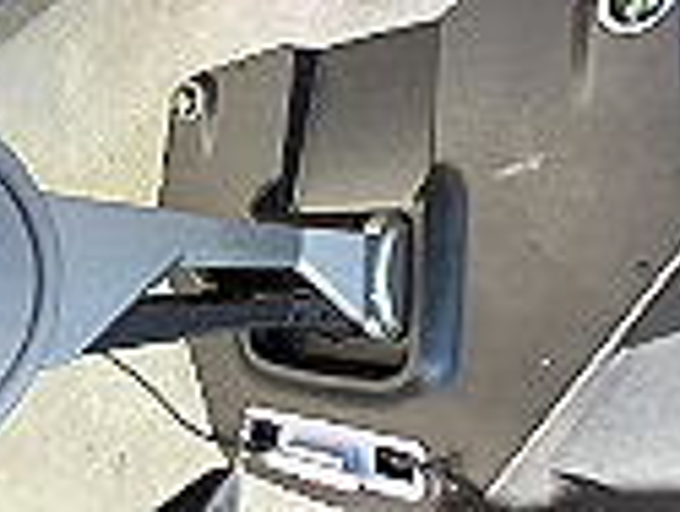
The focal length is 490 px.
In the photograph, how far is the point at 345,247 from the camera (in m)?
0.382

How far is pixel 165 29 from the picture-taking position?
3.656 feet

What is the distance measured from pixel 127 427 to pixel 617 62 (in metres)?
1.261

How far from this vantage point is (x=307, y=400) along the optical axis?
52.6cm

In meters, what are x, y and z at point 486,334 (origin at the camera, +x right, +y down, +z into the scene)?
(0.129, 0.070, 0.438)

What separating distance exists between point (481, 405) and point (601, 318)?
122 millimetres

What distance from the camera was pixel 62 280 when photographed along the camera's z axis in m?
0.184

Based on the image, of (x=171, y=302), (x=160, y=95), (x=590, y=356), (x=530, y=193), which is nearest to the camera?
(x=171, y=302)

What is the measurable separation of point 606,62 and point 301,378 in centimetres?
40.6

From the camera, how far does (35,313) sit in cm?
17.6

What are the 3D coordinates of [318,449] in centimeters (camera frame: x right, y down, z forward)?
(-2.3, 20.0, 50.8)

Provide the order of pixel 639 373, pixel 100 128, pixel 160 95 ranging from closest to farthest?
pixel 639 373 → pixel 160 95 → pixel 100 128

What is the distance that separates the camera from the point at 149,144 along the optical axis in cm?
113.7

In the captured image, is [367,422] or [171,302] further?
[367,422]

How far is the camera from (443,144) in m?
0.490

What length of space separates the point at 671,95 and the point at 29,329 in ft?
1.542

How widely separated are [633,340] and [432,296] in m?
0.183

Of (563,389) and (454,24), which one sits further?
(454,24)

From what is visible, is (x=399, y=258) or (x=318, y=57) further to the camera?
(x=318, y=57)

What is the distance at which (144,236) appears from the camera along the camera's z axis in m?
0.231

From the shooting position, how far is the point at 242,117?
2.125 feet

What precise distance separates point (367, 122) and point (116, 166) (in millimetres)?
842

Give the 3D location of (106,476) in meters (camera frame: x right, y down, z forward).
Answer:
(-0.612, 0.578, 1.266)
